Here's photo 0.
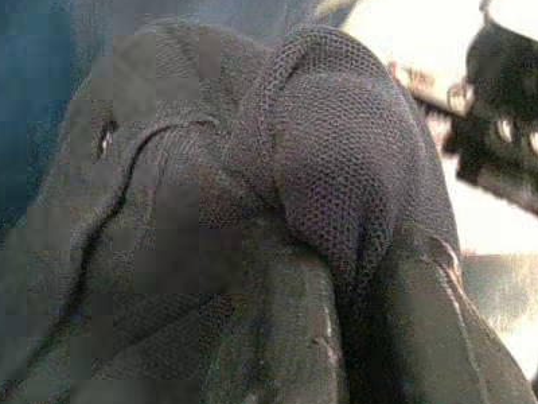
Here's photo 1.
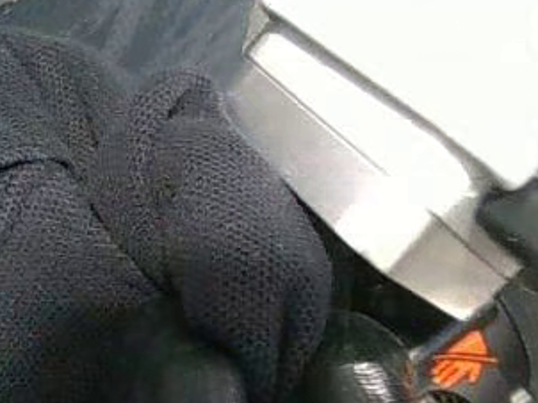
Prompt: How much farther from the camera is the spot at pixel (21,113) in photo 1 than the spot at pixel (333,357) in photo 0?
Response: 4 cm

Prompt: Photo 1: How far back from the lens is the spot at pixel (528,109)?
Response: 8 cm

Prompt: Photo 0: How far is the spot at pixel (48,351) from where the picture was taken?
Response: 14 cm

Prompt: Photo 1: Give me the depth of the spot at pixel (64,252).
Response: 9 cm

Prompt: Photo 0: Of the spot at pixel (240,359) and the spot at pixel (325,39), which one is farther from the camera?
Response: the spot at pixel (325,39)

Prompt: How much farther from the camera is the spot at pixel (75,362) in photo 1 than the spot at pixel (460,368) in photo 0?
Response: 3 cm

